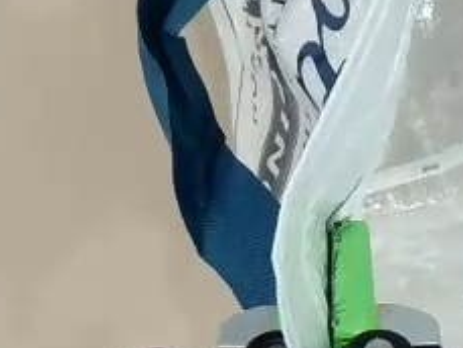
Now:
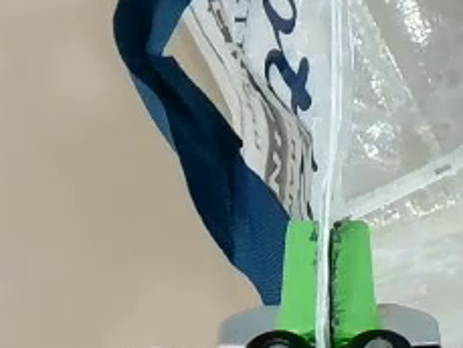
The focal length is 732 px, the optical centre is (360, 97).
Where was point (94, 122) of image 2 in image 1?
[72, 50]
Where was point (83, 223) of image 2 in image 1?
[40, 151]
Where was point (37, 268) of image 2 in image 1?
out of view
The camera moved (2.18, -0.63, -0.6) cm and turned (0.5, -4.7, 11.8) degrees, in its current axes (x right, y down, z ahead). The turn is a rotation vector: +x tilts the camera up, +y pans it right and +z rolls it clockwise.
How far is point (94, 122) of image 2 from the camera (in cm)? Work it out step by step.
In image 1: (72, 50)
Lens distortion: too large to triangulate
Depth ≈ 36.7 cm
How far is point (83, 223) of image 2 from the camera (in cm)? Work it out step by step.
In image 1: (40, 151)
Lens distortion: too large to triangulate
Depth ≈ 37.0 cm
